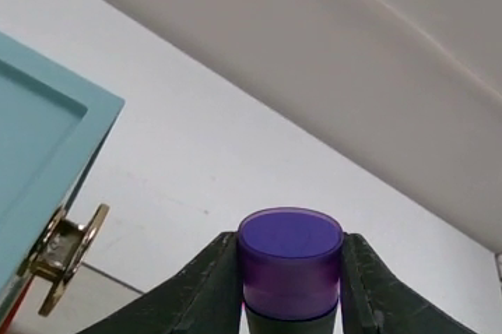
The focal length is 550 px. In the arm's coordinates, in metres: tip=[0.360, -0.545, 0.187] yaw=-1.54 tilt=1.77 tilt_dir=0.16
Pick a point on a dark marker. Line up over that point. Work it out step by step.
Dark marker: at (288, 262)
Where the gripper would land: (288, 243)
Gap right in the picture: about -0.006 m
Gap up in the picture: about -0.019 m
Picture right, in the arm's axes = (cos(yaw), sin(yaw)) = (cos(-1.54), sin(-1.54)) = (0.031, -1.000)
Picture up, in the arm's axes = (-sin(yaw), cos(yaw)) = (1.000, 0.031)
Move = gap right * picture right + gap up * picture up = -0.006 * (0.031, -1.000) + (-0.019) * (1.000, 0.031) = (-0.019, 0.005) m
Target = tip + move = (0.360, -0.545) + (-0.019, 0.005) = (0.341, -0.540) m
Distance to move = sqrt((-0.019)^2 + 0.005^2) = 0.01965 m
Lined up before the move (within 0.02 m)? 0.01965 < 0.02, so yes
